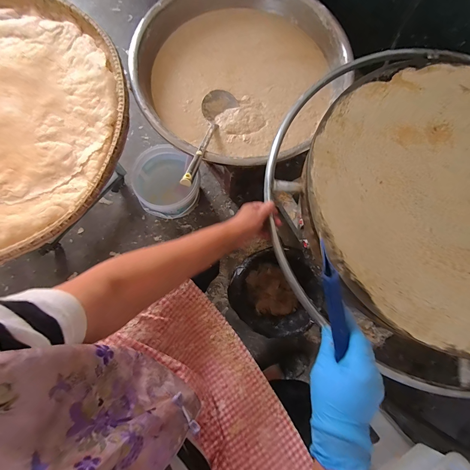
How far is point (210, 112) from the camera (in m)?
0.67
